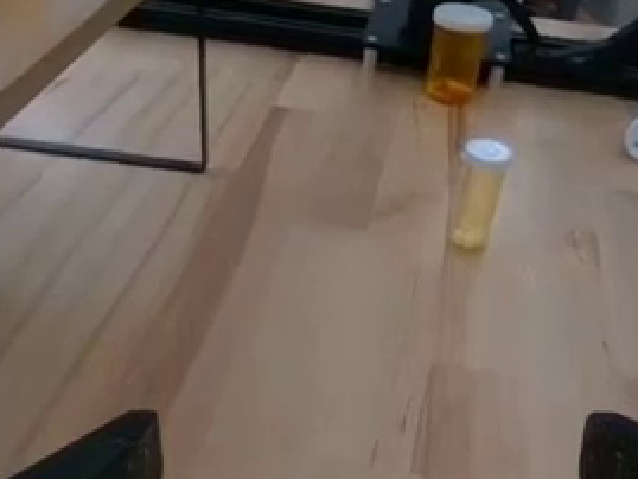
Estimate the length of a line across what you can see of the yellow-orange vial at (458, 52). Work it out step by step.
True span ≈ 7.5 cm
Edge pixels: (451, 105), (465, 6)
Apparent span = sqrt((465 - 451)^2 + (105 - 6)^2) = 100 px
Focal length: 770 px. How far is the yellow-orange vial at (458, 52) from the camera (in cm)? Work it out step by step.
Distance = focal length * true span / apparent span = 770 * 7.5 / 100 = 57.8 cm
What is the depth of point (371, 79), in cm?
64.6
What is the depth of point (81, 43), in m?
0.292
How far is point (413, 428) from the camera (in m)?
0.345
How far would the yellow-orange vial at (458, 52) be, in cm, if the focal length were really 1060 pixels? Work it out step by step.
Distance = focal length * true span / apparent span = 1060 * 7.5 / 100 = 79.5 cm
